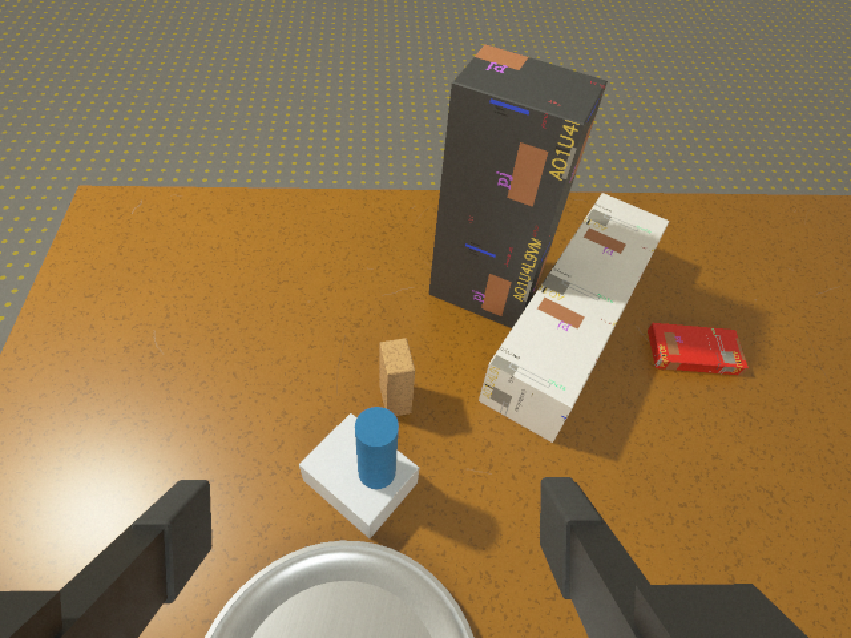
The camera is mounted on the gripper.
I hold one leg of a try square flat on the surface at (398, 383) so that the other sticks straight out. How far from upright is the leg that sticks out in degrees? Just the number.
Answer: 90
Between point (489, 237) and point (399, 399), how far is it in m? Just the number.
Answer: 0.132
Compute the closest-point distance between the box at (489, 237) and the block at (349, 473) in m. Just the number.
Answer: 0.140
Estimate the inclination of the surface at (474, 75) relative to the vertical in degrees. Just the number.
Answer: 90
